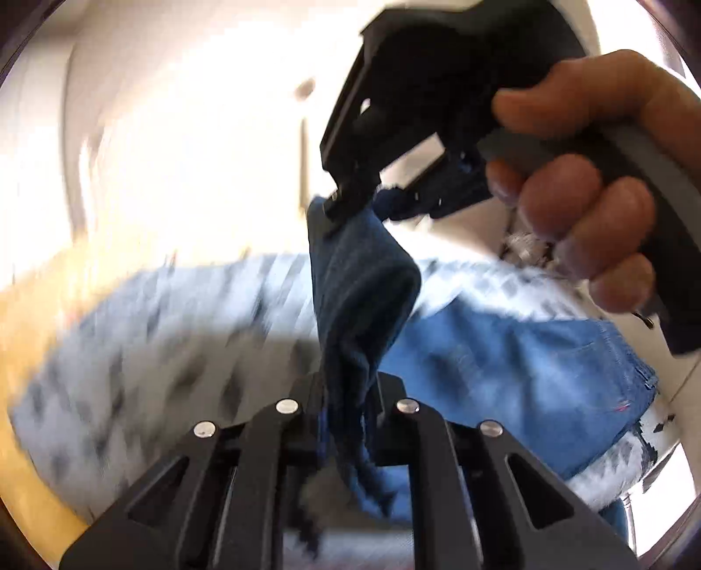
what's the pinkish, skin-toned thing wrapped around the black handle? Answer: a person's hand
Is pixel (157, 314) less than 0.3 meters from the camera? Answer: No.
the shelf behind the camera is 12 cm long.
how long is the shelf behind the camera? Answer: the shelf behind the camera is 12 cm long.
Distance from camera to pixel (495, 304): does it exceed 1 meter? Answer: No.
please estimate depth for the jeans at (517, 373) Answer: 0.296 meters.
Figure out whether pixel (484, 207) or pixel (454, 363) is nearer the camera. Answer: Pixel (454, 363).
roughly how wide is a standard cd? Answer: a standard cd is about 12 cm across.
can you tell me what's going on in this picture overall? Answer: a pair of blue jeans is lying on a grey and white patterned cloth, with one part being lifted up by black grippers. the background is a pale, bright room that's quite blurry.
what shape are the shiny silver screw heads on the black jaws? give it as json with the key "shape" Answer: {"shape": "round"}
